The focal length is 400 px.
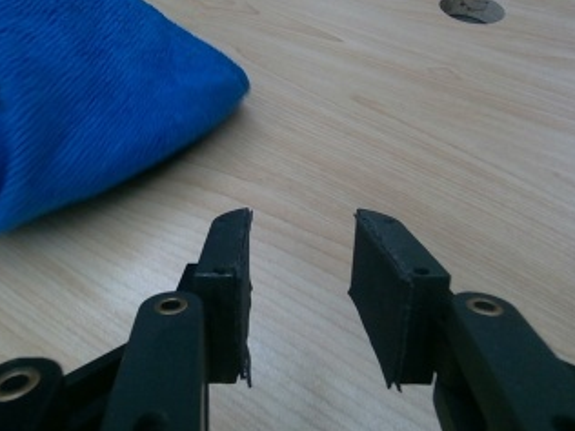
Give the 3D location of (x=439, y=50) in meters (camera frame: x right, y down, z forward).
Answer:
(0.106, -0.116, 0.281)

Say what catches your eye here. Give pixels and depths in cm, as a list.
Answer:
- cloth [64,99]: 16.3 cm

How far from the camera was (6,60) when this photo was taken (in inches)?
6.00

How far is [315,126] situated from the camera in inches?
8.99

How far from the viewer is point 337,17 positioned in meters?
0.304

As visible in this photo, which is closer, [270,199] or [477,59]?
[270,199]

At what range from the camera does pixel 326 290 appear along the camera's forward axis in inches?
6.61

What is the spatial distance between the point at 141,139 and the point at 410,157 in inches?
5.47

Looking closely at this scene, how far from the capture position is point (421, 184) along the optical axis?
0.205 metres

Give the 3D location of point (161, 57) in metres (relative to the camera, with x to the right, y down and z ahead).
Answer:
(-0.063, -0.079, 0.194)

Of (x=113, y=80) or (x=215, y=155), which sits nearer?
(x=113, y=80)

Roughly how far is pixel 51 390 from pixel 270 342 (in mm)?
107

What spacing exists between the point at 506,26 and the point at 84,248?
0.328 meters

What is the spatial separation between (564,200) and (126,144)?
0.703 ft

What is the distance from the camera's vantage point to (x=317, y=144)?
0.220 meters

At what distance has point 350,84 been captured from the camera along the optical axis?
0.832 ft

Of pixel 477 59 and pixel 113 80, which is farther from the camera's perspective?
pixel 477 59

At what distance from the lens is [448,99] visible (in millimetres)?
248
